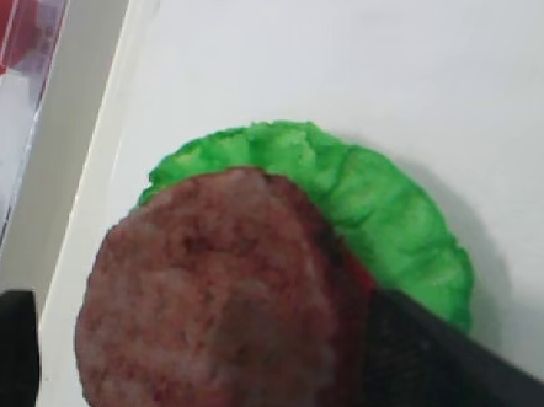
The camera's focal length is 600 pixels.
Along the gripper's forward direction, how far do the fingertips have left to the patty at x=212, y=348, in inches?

1.1 in ahead.

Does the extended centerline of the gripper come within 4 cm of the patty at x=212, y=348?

yes

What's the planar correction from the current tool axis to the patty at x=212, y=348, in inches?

The gripper should go 0.1 in right and 1.0 in down.

